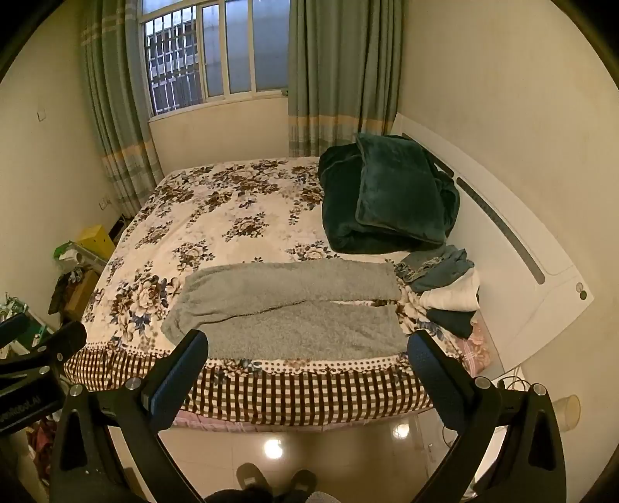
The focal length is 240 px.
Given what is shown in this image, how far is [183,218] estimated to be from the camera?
123.6 centimetres

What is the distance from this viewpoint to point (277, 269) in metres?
0.985

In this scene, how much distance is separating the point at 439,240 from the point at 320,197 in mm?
721

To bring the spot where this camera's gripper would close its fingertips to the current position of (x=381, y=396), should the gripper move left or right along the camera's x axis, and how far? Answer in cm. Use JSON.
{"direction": "right", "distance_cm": 22.8}

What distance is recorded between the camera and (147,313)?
800 mm

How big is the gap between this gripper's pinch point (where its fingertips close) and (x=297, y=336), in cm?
67.7

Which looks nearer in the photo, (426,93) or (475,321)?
(475,321)

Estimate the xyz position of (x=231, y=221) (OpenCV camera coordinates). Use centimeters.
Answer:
(-41.2, -22.0, 121.4)

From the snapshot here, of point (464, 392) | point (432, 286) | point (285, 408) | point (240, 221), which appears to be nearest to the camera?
point (464, 392)

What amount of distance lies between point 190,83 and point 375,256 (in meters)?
2.167

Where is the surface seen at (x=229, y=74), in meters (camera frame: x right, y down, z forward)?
(-0.685, -1.616, 1.479)

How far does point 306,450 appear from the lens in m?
0.846

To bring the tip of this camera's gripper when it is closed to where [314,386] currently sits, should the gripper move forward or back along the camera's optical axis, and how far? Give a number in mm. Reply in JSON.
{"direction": "forward", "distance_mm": 535}

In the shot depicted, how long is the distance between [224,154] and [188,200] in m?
0.785

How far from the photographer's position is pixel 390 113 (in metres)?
1.623

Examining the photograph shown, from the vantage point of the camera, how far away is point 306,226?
1187 mm

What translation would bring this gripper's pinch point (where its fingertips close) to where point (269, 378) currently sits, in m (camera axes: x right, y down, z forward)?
(-0.125, 0.327, 0.547)

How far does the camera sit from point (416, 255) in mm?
988

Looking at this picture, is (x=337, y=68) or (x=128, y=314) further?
(x=337, y=68)

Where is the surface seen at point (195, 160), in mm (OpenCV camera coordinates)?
(-1063, -955, 1910)

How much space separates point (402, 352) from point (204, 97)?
93.29 inches

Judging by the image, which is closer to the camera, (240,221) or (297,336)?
(297,336)

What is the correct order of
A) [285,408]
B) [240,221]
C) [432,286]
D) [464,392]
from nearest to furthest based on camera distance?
[464,392], [285,408], [432,286], [240,221]

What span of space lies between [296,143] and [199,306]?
1567 mm

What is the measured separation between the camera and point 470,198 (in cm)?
93.9

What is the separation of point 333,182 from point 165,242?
0.922 m

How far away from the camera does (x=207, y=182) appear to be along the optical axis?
4.977 ft
